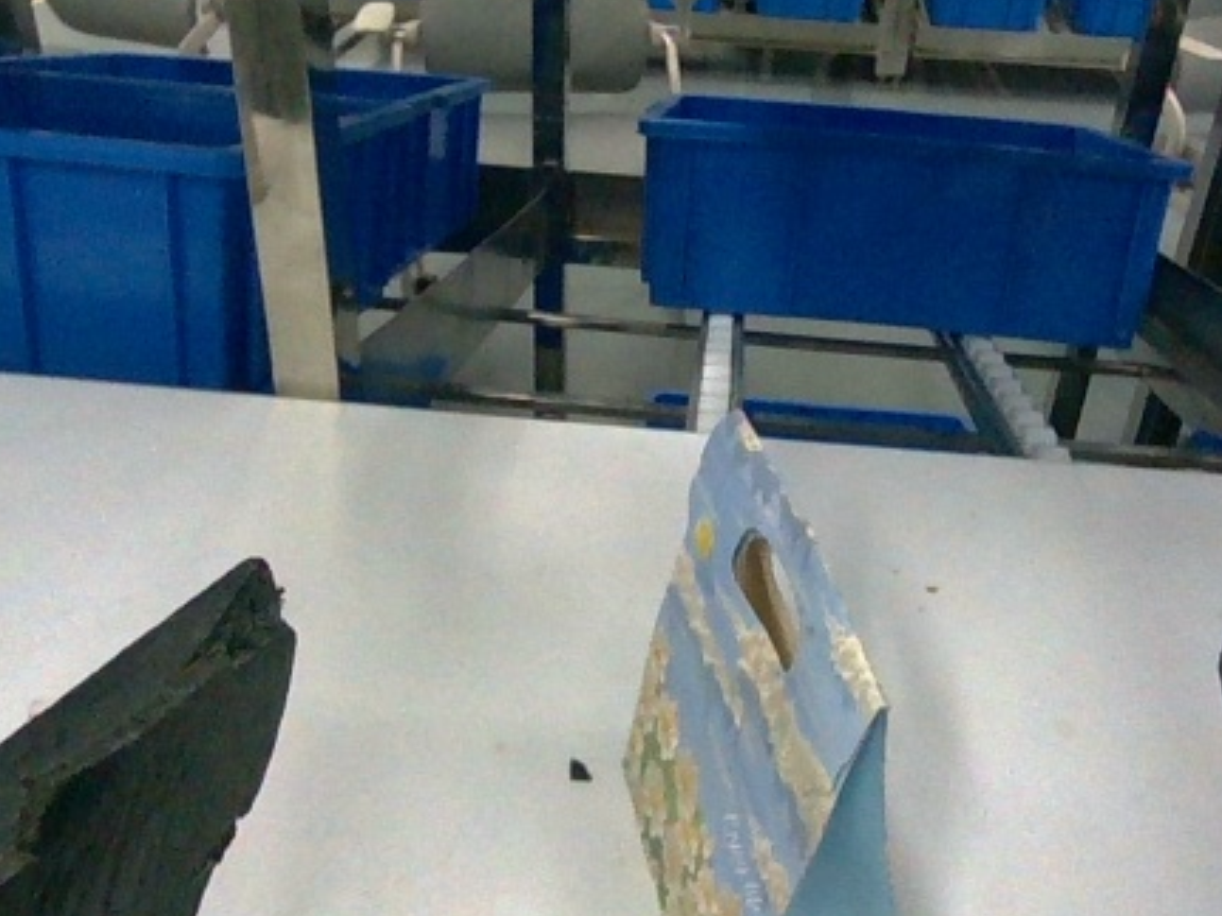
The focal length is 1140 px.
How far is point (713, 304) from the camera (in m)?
1.02
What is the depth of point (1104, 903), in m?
0.38
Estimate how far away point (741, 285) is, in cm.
101.6
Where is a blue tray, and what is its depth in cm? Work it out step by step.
Position in the image: (786, 208)
Edge pixels: (647, 197), (1155, 242)
Size in the image = sqrt((1155 - 647)**2 + (242 - 197)**2) = 510 px
Actual size ~ 43.7 cm
Distance from the camera = focal length * actual size / size in the image = 1140 * 43.7 / 510 = 97.7 cm
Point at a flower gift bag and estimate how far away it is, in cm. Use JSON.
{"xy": [755, 752], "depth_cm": 30.9}
